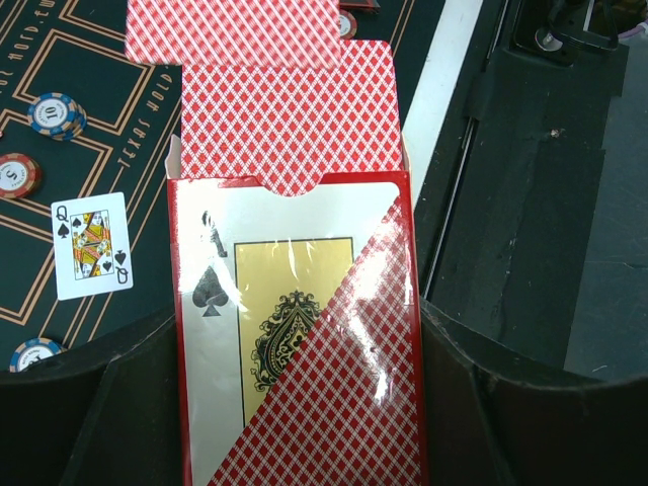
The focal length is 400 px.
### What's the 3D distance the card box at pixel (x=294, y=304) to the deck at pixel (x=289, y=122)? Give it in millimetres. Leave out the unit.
50

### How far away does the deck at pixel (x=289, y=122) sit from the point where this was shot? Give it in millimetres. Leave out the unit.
111

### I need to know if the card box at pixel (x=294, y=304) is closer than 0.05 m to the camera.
no

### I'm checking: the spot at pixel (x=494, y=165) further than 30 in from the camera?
no

